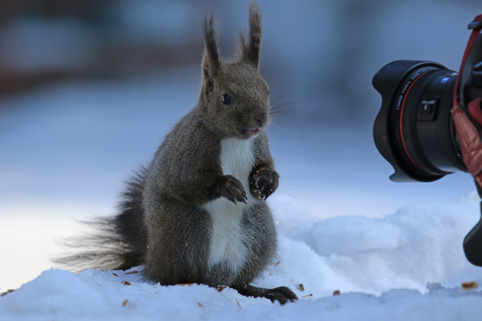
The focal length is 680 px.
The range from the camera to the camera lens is 535 mm.
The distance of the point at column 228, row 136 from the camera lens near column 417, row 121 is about 160 mm.
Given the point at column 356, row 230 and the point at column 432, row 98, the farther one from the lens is the point at column 356, row 230.
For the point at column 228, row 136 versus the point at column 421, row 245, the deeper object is the point at column 421, row 245.
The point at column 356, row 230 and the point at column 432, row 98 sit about 258 mm from each other.
